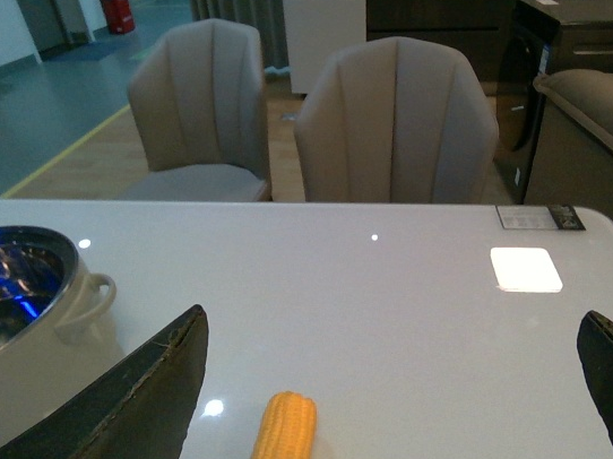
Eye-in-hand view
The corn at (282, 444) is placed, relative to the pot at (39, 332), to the right in this shot.
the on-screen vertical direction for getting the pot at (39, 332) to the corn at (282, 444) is down
